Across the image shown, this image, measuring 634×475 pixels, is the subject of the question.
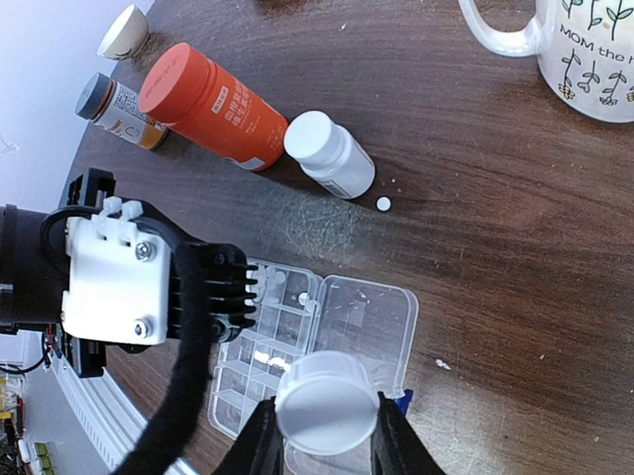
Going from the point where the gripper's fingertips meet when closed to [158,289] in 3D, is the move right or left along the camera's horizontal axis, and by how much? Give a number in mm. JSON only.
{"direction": "left", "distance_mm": 54}

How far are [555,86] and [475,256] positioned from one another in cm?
11.3

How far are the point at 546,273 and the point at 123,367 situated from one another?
1.288 ft

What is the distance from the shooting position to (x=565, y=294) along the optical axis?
0.140 m

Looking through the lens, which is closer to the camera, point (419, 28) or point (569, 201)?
point (569, 201)

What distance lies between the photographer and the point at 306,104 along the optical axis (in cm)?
25.4

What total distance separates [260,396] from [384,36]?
0.287m

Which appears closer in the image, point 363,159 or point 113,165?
point 363,159

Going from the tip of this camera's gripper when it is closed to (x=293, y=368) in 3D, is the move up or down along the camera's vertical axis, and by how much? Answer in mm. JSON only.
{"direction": "up", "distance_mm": 17}

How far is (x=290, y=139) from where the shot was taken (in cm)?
17.2

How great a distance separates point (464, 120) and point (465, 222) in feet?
0.216

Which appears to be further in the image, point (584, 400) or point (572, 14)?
point (584, 400)

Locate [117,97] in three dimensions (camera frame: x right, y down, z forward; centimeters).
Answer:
(-21.3, -14.4, 28.6)

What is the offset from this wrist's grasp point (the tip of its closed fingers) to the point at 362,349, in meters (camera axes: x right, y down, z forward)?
(0.022, 0.013, 0.097)

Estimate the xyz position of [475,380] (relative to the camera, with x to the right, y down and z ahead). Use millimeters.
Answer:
(81, 77, 154)

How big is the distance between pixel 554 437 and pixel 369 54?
28.3 centimetres

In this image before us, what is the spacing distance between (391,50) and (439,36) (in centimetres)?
3.9

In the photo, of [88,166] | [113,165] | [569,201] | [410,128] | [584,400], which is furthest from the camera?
[88,166]

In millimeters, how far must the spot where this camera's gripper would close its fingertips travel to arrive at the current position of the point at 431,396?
98

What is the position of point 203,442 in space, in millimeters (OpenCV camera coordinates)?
(-99, 174, 232)

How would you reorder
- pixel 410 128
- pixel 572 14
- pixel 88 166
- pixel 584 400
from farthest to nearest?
pixel 88 166 > pixel 410 128 > pixel 584 400 > pixel 572 14

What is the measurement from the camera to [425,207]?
0.190 metres

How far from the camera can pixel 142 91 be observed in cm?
18.6

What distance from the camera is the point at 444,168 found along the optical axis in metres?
0.189

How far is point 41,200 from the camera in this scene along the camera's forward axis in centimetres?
53.7

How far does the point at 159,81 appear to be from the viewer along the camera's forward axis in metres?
0.176

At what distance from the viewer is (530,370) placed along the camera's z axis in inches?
5.53
